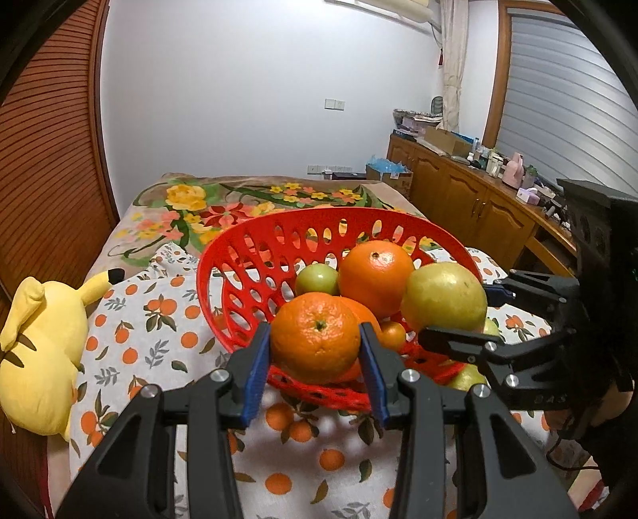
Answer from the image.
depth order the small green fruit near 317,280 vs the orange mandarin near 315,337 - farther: the small green fruit
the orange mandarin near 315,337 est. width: 3.9 centimetres
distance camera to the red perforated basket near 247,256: 23.8 centimetres
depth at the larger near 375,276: 21.0 centimetres
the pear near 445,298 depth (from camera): 13.4 centimetres
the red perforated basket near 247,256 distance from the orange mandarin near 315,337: 16.2 centimetres
